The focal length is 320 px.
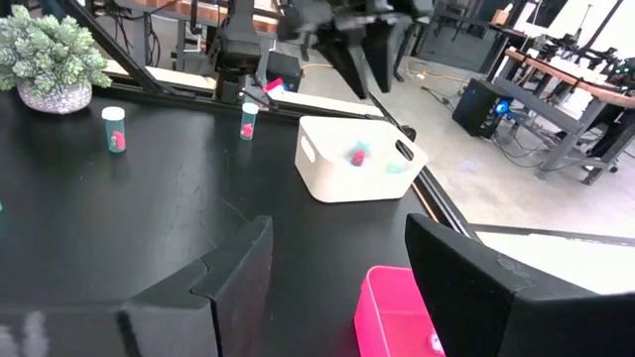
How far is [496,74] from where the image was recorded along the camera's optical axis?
149.68 inches

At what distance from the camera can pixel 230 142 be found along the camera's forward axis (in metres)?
0.583

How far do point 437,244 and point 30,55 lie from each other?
0.586 metres

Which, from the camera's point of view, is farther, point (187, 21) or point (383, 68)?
point (187, 21)

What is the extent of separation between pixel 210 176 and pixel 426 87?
4703mm

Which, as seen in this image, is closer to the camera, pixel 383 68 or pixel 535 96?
pixel 383 68

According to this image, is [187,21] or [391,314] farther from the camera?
[187,21]

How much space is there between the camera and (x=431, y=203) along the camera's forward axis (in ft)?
1.870

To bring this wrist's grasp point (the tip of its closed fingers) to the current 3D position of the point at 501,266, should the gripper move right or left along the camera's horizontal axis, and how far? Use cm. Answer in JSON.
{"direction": "right", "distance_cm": 2.9}

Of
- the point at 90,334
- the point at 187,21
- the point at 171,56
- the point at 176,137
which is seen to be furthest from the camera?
the point at 171,56

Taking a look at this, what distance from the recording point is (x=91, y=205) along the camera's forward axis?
0.388 m

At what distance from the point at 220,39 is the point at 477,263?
0.619 m

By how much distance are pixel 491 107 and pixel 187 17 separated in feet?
10.029

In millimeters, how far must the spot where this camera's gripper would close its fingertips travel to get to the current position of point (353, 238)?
353

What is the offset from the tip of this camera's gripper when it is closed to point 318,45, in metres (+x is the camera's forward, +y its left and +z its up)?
(0.224, 0.008, 0.154)

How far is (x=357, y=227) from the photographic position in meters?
0.475

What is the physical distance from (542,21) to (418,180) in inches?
166.10

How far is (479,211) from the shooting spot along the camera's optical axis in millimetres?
2304

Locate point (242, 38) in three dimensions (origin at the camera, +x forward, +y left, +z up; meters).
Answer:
(0.582, 0.133, 0.250)

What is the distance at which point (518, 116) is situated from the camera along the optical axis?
348.2cm

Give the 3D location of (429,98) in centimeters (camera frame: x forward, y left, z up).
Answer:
(430.7, -151.6, 103.8)

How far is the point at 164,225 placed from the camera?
39.0 cm

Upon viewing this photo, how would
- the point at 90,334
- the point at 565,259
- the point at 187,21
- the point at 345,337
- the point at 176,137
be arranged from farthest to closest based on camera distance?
the point at 565,259, the point at 187,21, the point at 176,137, the point at 345,337, the point at 90,334

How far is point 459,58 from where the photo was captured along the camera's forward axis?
4.793 metres

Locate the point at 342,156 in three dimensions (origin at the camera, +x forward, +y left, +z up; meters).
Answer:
(0.610, -0.050, 0.038)

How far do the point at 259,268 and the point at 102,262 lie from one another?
32.6cm

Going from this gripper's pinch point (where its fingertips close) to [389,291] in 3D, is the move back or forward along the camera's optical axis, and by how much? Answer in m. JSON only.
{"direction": "forward", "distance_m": 0.235}
